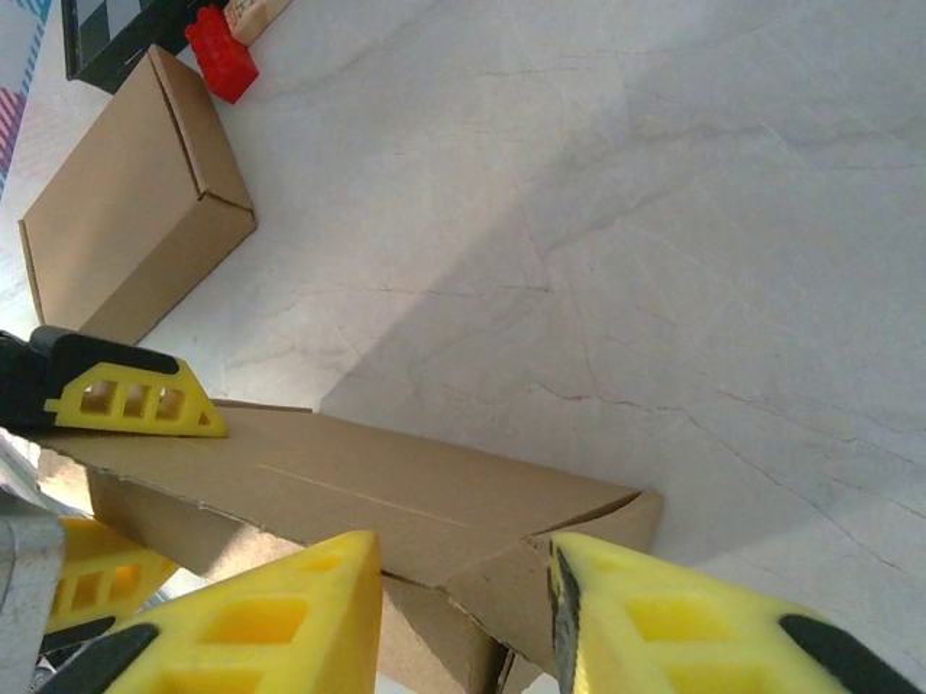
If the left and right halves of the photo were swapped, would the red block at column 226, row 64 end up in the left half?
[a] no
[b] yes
a
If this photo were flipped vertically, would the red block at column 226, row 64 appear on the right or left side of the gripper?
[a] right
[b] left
b
